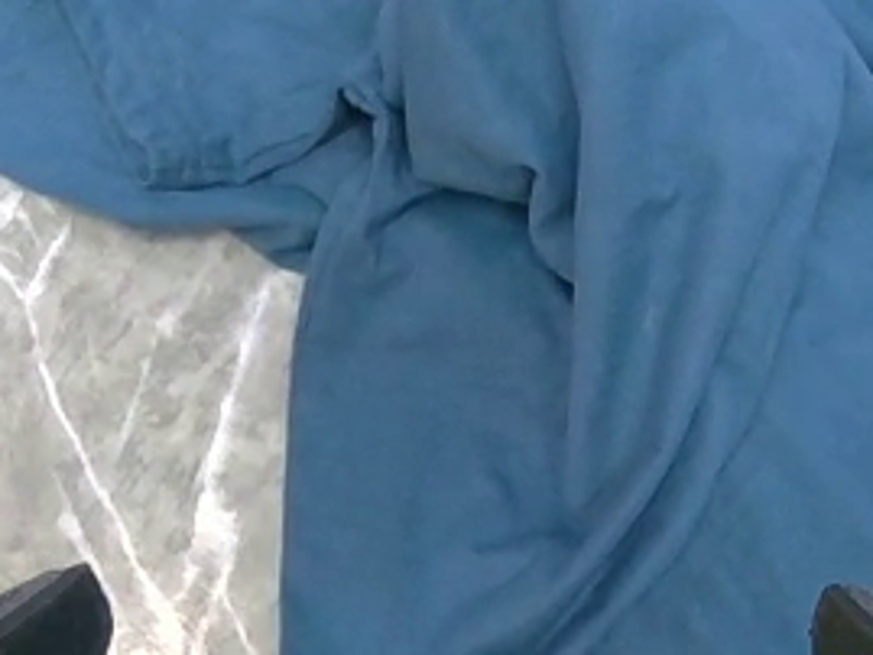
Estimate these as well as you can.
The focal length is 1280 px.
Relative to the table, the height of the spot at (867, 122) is 2 cm.
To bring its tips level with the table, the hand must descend 26 cm.
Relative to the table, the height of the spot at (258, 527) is 0 cm.
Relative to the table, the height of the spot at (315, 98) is 2 cm.
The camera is 41 cm above the table.
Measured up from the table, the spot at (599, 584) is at 3 cm.
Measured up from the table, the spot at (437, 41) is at 8 cm.
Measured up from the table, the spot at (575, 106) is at 8 cm.
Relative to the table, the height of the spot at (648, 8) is 10 cm.
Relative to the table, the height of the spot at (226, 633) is 0 cm.
